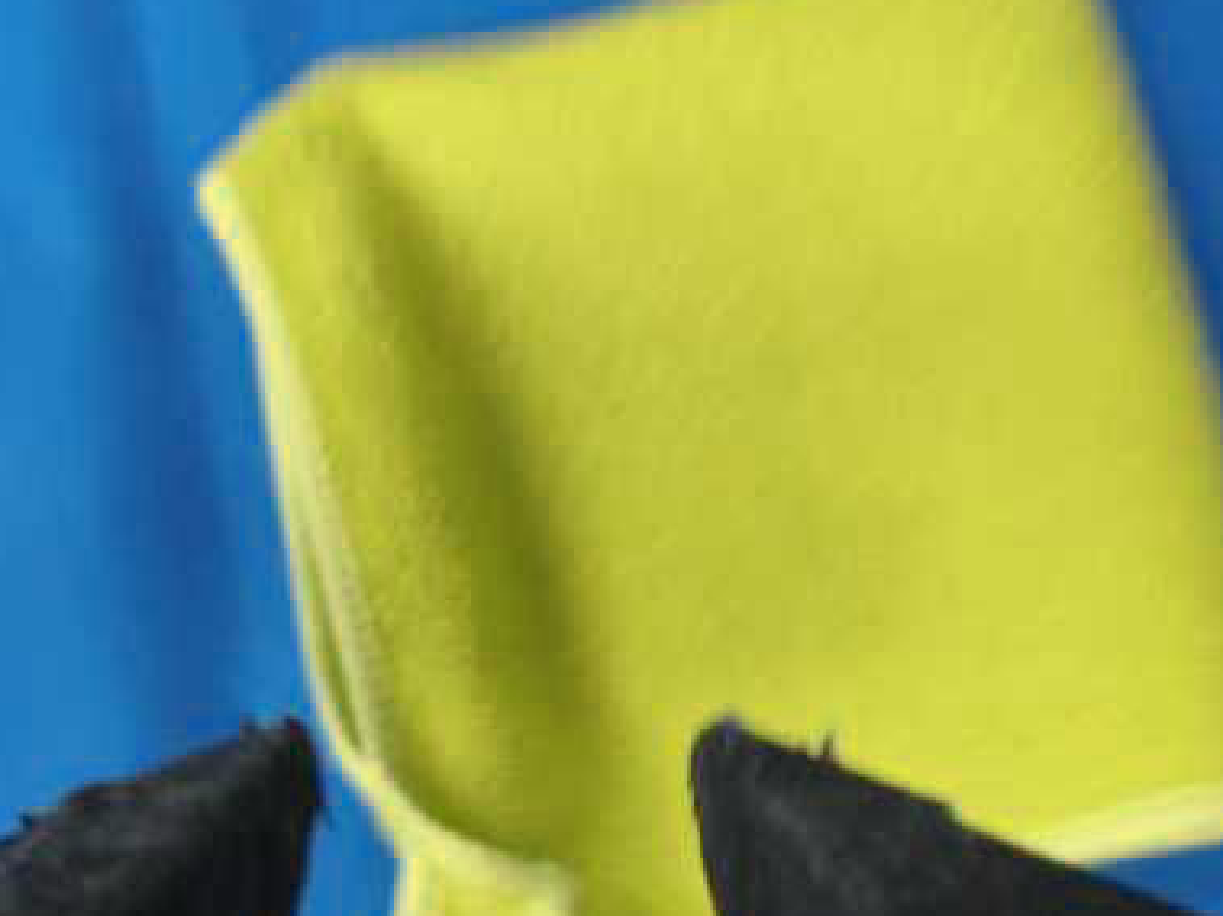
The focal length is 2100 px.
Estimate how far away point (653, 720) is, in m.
0.319
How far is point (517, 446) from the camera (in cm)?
32.6
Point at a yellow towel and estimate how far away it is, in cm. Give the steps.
Pixel: (730, 346)
Opposite edges: (295, 574), (1202, 345)
Size in the image = √((1202 − 295)² + (574 − 345)²) = 935 px
Actual size ≈ 14.3 cm
Distance = focal length × actual size / size in the image = 2100 × 14.3 / 935 = 32.1 cm
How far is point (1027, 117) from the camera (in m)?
0.325
